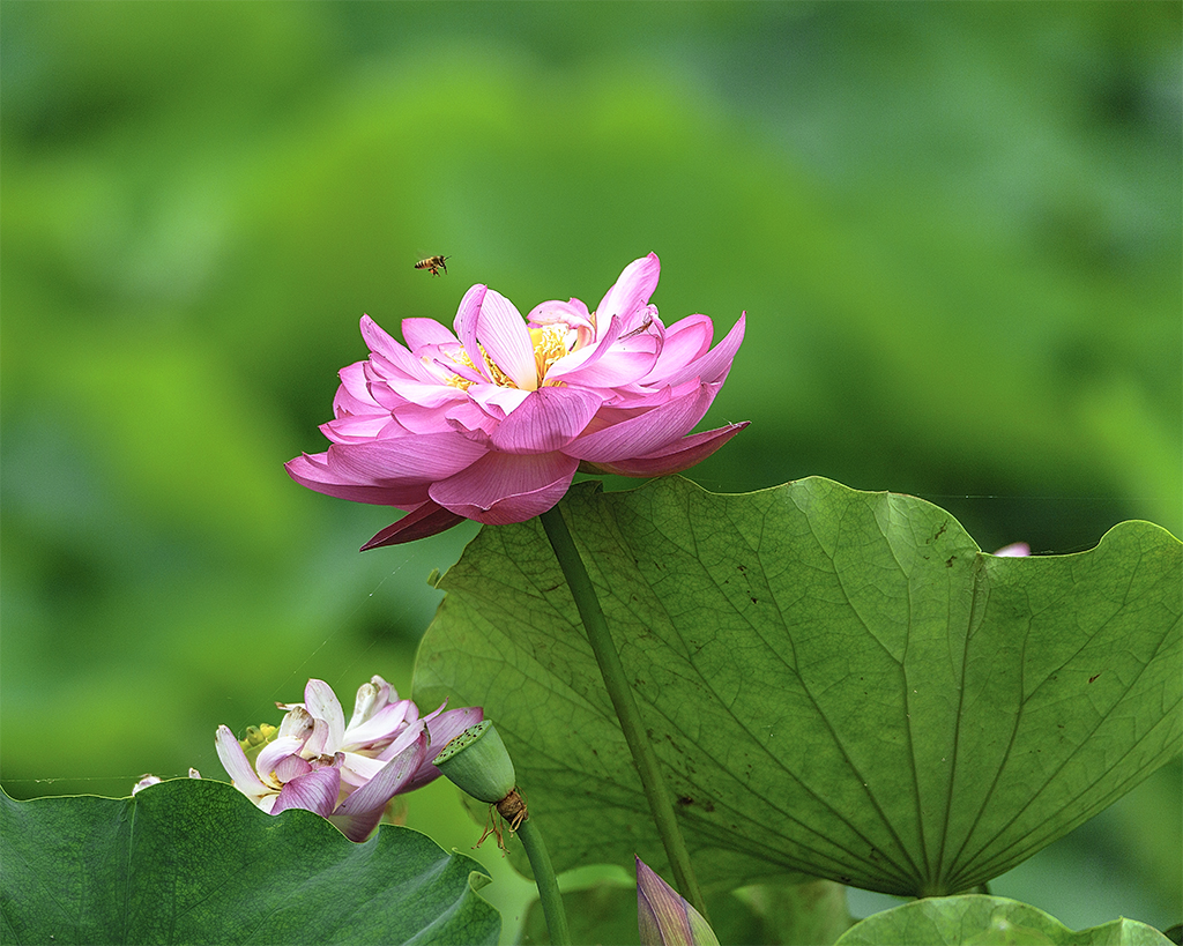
How long is the pink lotus flower located at 521,406 from one end to the other?
[A] 13.9 centimeters [B] 9.2 centimeters [C] 20.8 centimeters
[C] 20.8 centimeters
Ignore everything else; how wide is the green lotus seed pod?
[A] 2.0 centimeters [B] 5.2 centimeters [C] 3.2 centimeters [D] 8.5 centimeters
[C] 3.2 centimeters
I'm about to grab the lotus stem located at 625,705. How wide is it?
0.9 centimeters
